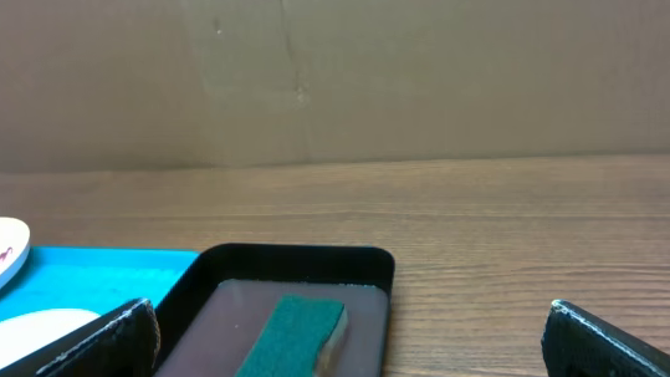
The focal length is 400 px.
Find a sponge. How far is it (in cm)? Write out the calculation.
Location: (290, 361)
Edges: (258, 339), (330, 367)
Size in pixels = √((330 - 258)² + (367 - 339)²) = 77 px
True size ≈ 5.6 cm
Depth = focal length · true size / size in pixels = 400 · 5.6 / 77 = 29.1 cm
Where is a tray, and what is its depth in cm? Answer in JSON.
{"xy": [91, 279], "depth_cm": 42.9}
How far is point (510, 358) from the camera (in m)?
0.292
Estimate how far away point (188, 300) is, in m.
0.352
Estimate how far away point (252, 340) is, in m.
0.329
